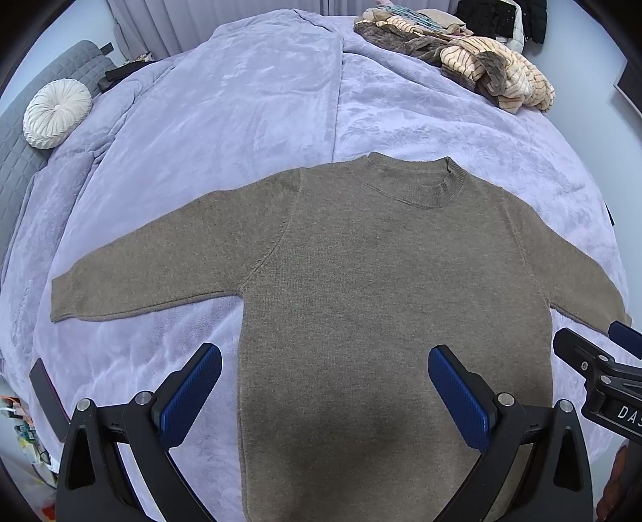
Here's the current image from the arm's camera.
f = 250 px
The distance from the camera to the brown knit sweater at (373,289) comes out to 10.6 inches.
From the look of it, the plush lavender blanket at (248,105) is 15.3 inches from the camera.
Of the spot at (265,355) and the spot at (410,220), the one with the larger depth is the spot at (410,220).
